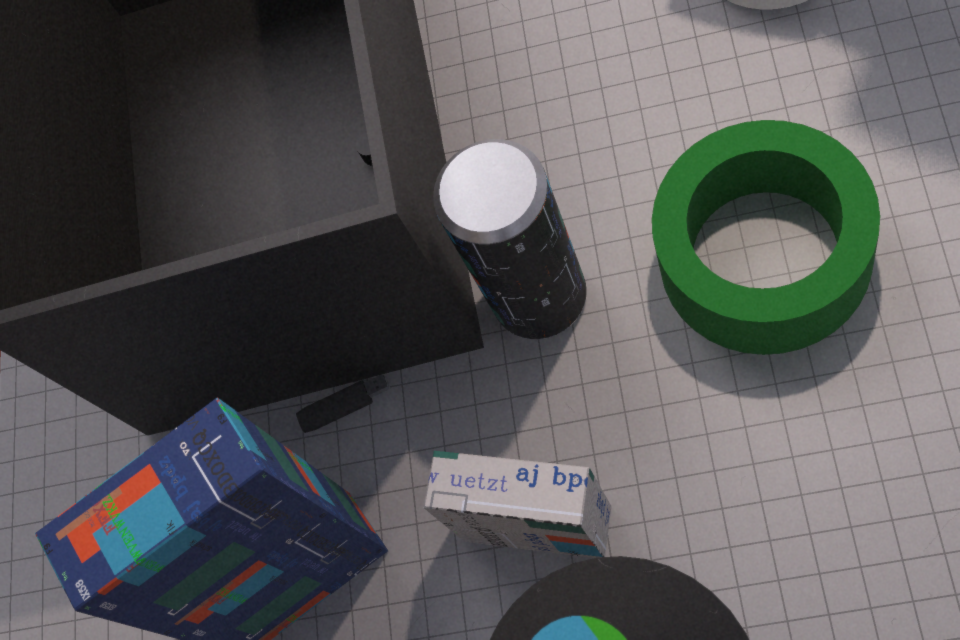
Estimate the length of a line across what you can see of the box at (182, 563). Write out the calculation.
Real size ≈ 12.0 cm
Edge pixels: (108, 619), (312, 467)
Apparent size = sqrt((312 - 108)^2 + (619 - 467)^2) = 254 px
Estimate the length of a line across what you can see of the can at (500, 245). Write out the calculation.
Real size ≈ 5.0 cm
Edge pixels: (465, 263), (560, 216)
Apparent size = sqrt((560 - 465)^2 + (263 - 216)^2) = 106 px
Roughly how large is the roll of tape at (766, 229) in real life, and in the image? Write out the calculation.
Real size ≈ 12.0 cm
Edge pixels: (766, 120), (766, 354)
Apparent size = 354 - 120 = 234 px
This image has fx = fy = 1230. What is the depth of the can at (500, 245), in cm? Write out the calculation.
Distance = focal length * real size / apparent size = 1230 * 5.0 / 106 = 58.0 cm
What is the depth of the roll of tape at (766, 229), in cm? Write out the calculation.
Distance = focal length * real size / apparent size = 1230 * 12.0 / 234 = 63.1 cm
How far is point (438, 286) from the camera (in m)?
0.595
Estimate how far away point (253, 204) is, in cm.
74.0
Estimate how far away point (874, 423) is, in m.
0.615
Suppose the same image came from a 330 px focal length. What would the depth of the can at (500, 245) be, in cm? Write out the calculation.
Distance = focal length * real size / apparent size = 330 * 5.0 / 106 = 15.6 cm
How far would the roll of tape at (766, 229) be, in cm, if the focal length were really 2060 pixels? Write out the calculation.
Distance = focal length * real size / apparent size = 2060 * 12.0 / 234 = 105.6 cm
